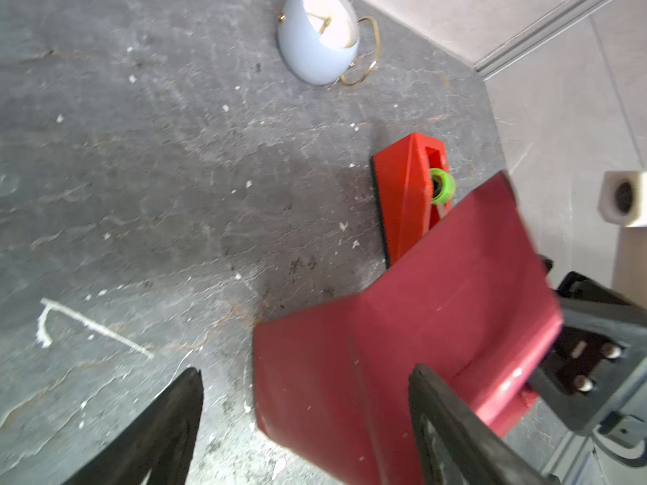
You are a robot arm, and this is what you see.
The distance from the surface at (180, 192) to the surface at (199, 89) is 9.2cm.
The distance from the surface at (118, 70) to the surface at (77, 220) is 11.2cm.
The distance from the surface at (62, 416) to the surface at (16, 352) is 4.2cm.
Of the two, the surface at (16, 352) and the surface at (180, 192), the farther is the surface at (180, 192).
